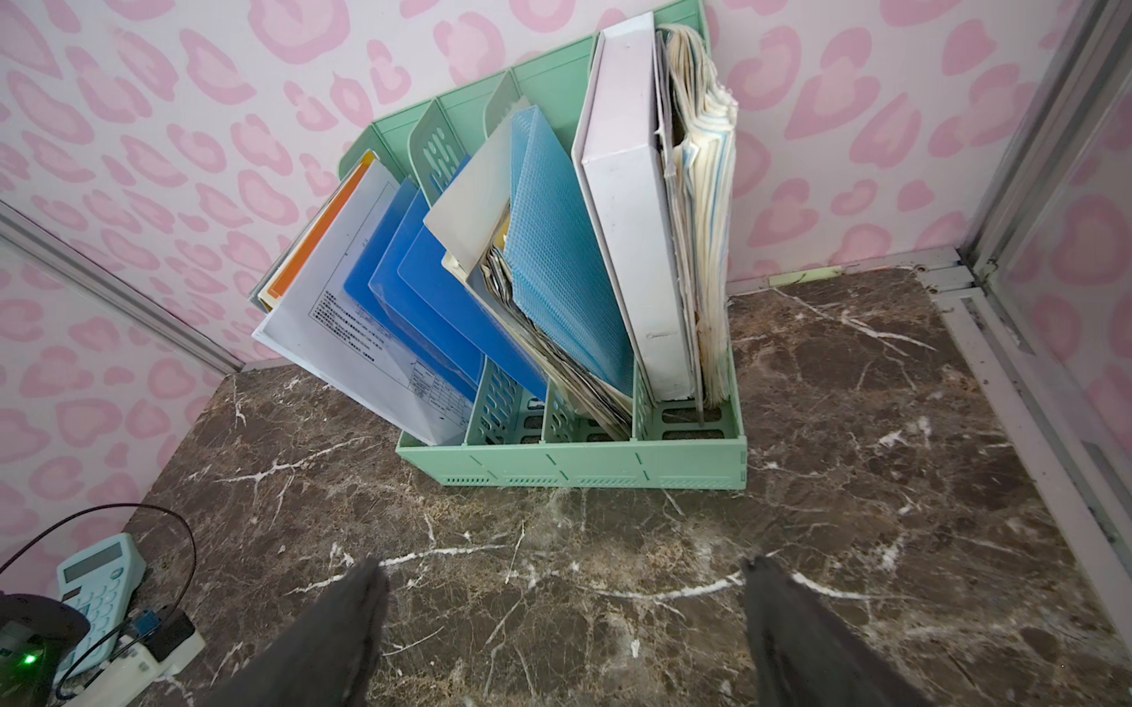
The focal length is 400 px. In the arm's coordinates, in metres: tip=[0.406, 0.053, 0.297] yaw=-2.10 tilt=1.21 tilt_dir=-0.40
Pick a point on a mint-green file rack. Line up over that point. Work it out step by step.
Mint-green file rack: at (570, 471)
Spot straight below the gripper: (686, 684)
Offset right in the image ≈ -0.074 m
Offset up in the image ≈ 0.149 m
Image right, in the arm's axes = (cos(yaw), sin(yaw)) = (cos(-2.10), sin(-2.10)) = (-0.505, -0.863)
Image up, in the arm's axes = (-sin(yaw), cos(yaw)) = (0.863, -0.505)
Move = offset right · image right + offset up · image up = -0.074 · (-0.505, -0.863) + 0.149 · (0.863, -0.505) = (0.166, -0.011) m
Target = tip + move = (0.406, 0.053) + (0.166, -0.011) = (0.572, 0.042) m
Length of the move = √(0.166² + (-0.011)²) = 0.166 m
Lined up already (within 0.02 m)? 0.166 ≥ 0.02, so no
